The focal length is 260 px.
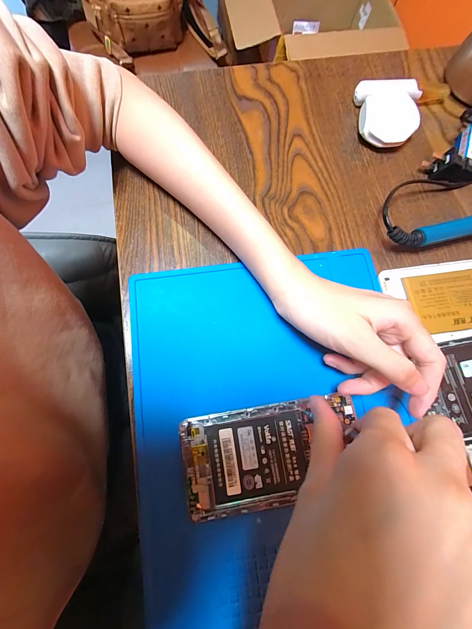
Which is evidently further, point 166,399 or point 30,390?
point 30,390

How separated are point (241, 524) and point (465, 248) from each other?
32.4 cm

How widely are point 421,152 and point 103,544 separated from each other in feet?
2.348

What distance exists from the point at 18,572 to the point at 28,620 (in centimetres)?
3.3

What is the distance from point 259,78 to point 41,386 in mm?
422

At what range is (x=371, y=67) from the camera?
0.315 meters

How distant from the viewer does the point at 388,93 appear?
280mm

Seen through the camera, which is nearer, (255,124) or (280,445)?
(280,445)

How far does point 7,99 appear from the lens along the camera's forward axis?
144mm

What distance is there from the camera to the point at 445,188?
0.281m

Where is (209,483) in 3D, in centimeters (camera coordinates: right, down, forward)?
(-2.1, 12.7, 20.4)

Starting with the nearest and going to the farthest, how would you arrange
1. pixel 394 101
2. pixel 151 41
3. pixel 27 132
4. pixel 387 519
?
pixel 387 519, pixel 27 132, pixel 394 101, pixel 151 41

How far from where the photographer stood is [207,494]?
20.2cm

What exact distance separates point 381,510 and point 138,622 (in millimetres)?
531

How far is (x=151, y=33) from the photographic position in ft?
2.039

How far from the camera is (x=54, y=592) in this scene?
23.3 cm

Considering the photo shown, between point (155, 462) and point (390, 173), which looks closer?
point (155, 462)

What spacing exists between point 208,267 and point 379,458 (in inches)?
7.47

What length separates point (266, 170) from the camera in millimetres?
274

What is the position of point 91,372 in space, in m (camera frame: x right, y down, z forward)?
(-0.184, 0.072, 0.328)

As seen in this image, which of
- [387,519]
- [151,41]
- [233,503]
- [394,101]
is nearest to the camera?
[387,519]

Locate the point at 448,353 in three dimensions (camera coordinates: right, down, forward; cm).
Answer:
(18.1, 3.3, 23.5)

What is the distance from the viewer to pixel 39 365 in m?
0.256
